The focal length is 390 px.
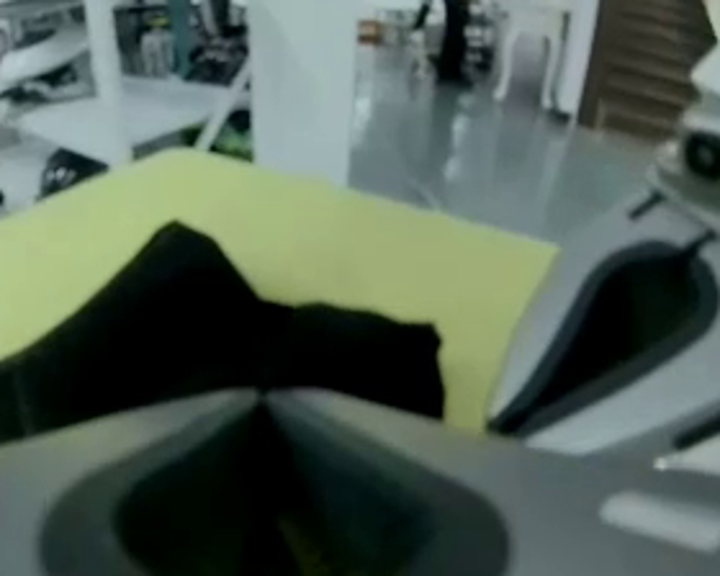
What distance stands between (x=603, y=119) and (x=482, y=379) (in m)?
4.069

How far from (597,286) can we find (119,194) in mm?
492

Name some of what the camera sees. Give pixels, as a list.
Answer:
- staircase (639, 29)

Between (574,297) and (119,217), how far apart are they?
1.421 ft

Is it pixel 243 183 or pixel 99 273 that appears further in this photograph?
pixel 243 183

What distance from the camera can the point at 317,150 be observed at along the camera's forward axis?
1.058 meters

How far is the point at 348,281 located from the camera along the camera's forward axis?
36.2 centimetres

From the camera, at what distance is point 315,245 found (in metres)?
0.395

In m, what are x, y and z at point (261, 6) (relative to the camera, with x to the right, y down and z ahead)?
(-0.225, -0.721, 0.803)

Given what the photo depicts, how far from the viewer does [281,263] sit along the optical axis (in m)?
0.367

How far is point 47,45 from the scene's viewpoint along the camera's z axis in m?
0.791

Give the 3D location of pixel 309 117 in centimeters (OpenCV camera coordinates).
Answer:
(-12.5, -46.8, 99.1)

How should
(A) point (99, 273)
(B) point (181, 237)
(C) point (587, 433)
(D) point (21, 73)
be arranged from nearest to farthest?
(C) point (587, 433) → (B) point (181, 237) → (A) point (99, 273) → (D) point (21, 73)

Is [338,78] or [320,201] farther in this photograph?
[338,78]

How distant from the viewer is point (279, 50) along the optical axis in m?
0.873

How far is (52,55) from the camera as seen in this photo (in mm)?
811

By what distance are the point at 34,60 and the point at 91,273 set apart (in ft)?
3.632

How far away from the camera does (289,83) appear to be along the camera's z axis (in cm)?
92.9
